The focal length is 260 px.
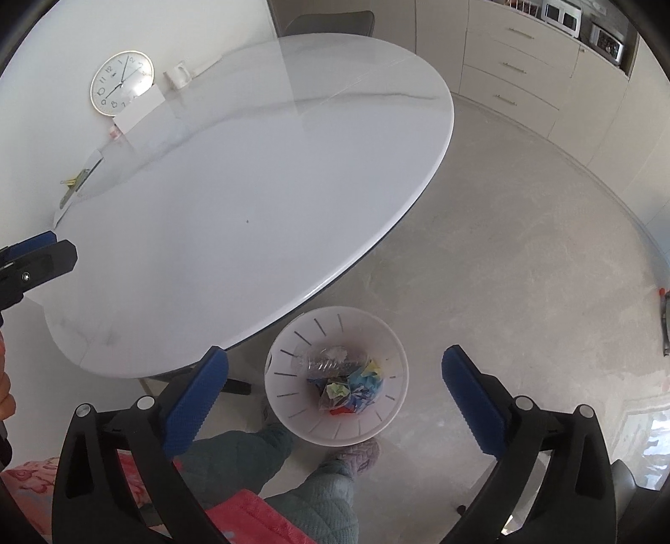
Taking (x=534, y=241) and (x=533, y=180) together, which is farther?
(x=533, y=180)

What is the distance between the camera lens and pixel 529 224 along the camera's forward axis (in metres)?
1.053

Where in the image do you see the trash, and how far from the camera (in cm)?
[349, 385], 53.8 cm

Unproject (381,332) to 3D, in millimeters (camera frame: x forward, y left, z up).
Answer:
(468, -86, -111)

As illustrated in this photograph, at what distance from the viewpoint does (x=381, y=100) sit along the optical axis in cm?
37.6

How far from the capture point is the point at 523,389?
0.758m

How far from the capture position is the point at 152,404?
6.1 centimetres

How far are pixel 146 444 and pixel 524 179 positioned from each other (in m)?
1.742

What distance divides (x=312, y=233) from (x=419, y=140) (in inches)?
8.19

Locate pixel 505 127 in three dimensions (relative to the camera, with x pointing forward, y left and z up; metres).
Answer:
(1.389, -1.257, 1.071)

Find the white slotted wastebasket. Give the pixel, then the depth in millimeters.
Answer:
(293,335), 486 millimeters

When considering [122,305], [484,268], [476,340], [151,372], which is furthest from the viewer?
[484,268]

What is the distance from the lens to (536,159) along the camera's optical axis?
1239mm

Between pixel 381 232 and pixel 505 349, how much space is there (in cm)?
92.6

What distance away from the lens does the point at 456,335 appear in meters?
0.901

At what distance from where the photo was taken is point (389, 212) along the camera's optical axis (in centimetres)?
27.0

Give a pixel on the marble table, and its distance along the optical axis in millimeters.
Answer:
(250, 188), 316 millimeters

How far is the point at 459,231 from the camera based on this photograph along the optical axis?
108.2 cm

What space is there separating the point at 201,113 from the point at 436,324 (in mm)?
1021

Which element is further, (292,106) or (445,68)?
(445,68)
